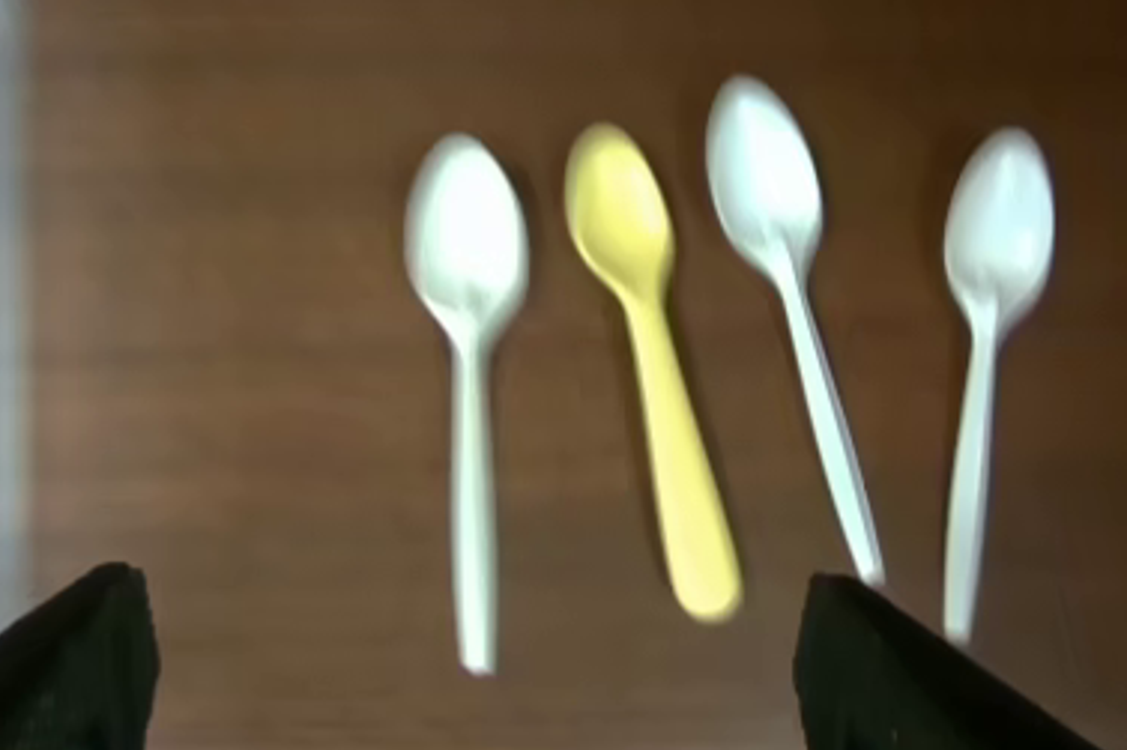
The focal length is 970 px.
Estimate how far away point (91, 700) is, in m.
0.08
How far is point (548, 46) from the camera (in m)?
0.34
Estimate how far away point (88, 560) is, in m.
0.30
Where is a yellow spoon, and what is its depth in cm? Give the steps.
Position in the image: (617, 207)
Edges: (592, 130), (730, 612)
Apparent size = √((730 − 592)² + (612 − 130)²) = 501 px
Real size ≈ 16.3 cm
Depth = focal length × real size ÷ apparent size = 970 × 16.3 ÷ 501 = 31.6 cm
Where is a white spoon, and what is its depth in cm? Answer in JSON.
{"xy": [763, 183], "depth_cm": 32.6}
